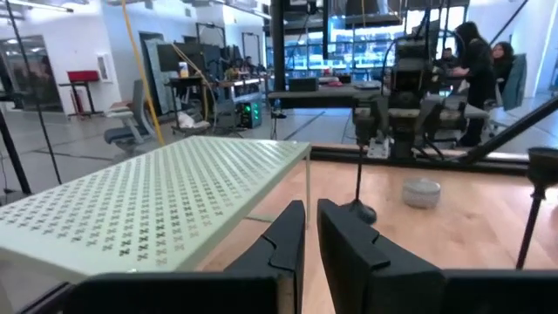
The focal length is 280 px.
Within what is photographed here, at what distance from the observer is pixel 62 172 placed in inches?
124.71

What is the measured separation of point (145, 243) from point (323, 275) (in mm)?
230

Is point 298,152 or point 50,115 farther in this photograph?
point 50,115

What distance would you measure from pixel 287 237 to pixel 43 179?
3844 millimetres

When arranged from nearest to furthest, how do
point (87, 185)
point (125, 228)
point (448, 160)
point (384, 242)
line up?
1. point (384, 242)
2. point (125, 228)
3. point (87, 185)
4. point (448, 160)

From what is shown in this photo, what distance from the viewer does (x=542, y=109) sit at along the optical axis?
0.574 meters

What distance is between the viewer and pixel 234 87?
4.875 meters

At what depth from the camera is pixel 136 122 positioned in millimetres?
3221

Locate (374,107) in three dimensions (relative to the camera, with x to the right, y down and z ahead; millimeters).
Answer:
(160, -90, 485)

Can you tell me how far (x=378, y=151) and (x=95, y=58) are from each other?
5909 millimetres

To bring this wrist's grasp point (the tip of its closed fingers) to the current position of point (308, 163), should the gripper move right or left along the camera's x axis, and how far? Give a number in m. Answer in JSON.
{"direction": "right", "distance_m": 0.031}

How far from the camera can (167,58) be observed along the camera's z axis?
439.4 centimetres

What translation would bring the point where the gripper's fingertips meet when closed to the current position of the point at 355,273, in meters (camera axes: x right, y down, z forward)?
(0.007, 0.008, -0.043)

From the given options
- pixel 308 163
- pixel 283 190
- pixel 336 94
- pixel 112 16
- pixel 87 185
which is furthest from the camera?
pixel 112 16

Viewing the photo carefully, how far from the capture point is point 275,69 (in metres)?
1.142

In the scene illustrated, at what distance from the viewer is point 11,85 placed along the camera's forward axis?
78.08 inches

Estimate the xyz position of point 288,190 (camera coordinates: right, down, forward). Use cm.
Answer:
(1.4, 6.4, 59.1)

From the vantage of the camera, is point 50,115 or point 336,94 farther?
point 50,115

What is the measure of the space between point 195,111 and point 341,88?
4057mm

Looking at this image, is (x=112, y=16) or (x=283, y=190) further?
(x=112, y=16)

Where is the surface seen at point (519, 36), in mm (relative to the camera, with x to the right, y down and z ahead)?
(3549, -1845, 4168)

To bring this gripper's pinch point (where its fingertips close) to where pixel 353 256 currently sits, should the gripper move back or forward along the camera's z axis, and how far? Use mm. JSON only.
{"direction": "back", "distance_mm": 42}

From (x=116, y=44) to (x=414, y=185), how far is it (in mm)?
5919

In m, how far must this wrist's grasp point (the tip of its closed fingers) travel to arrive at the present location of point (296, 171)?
0.586

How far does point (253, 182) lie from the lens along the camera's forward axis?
0.289 metres

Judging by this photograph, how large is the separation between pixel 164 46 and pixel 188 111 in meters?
1.057

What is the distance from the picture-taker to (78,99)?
527.3 cm
